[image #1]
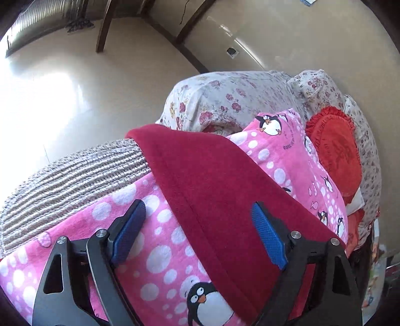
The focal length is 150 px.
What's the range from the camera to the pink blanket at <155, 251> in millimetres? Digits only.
94
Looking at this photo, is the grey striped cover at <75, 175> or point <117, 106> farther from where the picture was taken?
point <117, 106>
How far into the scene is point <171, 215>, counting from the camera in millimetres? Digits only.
113
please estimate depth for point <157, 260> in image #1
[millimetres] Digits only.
91
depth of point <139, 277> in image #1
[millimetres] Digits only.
79
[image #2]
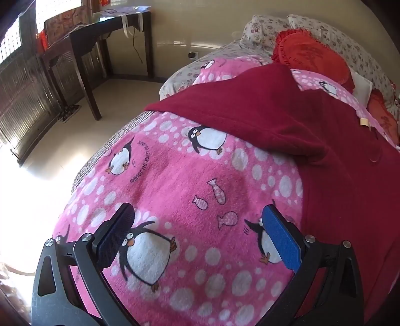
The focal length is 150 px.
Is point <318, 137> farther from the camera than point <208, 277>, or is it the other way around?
point <318, 137>
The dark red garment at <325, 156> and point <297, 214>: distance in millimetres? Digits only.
75
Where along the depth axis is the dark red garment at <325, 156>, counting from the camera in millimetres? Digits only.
132
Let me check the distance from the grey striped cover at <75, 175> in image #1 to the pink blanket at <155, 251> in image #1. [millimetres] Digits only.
93
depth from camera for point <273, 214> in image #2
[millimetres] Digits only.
92
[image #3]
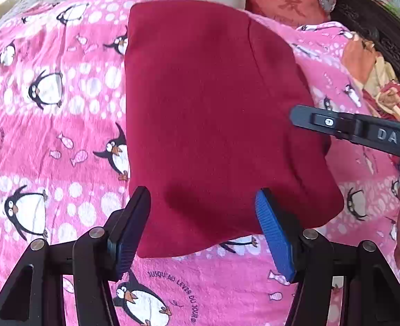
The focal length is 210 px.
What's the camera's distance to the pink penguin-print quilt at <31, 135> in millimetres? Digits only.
180
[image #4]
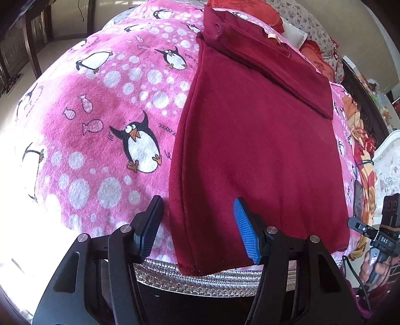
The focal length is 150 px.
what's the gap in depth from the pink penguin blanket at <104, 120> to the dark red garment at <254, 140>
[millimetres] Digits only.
56
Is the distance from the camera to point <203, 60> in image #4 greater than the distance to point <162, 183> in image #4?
Yes.
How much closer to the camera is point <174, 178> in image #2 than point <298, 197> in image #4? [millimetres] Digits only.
24
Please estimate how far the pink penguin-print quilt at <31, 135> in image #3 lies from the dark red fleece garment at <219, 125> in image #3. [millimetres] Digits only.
200
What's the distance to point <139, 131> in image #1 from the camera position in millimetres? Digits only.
158
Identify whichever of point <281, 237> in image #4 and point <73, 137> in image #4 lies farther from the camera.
point <73, 137> in image #4
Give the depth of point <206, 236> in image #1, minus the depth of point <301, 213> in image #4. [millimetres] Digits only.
-49
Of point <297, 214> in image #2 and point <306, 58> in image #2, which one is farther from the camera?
point <306, 58> in image #2
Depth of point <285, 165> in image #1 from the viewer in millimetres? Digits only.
171
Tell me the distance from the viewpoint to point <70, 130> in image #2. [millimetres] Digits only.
1022
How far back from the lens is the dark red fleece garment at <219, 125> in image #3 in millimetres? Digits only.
162
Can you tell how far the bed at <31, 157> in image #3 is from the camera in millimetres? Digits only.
171
